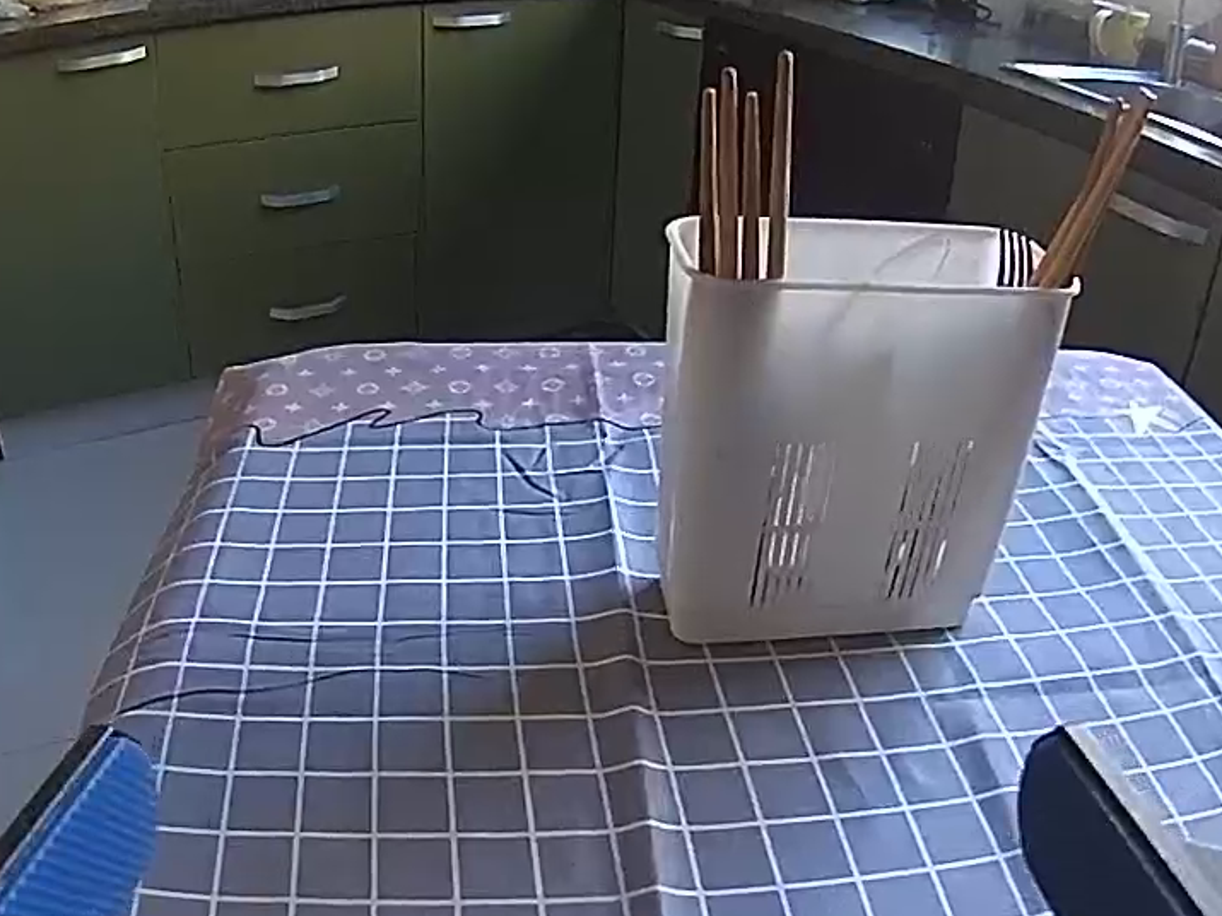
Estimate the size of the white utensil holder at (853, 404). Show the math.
True size: about 16.3 cm
Edges: (858, 633), (872, 223)
Size in the image = sqrt((872 - 858)^2 + (633 - 223)^2) = 410 px
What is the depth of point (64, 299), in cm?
168.9
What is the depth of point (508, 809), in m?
0.340
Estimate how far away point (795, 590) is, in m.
0.401
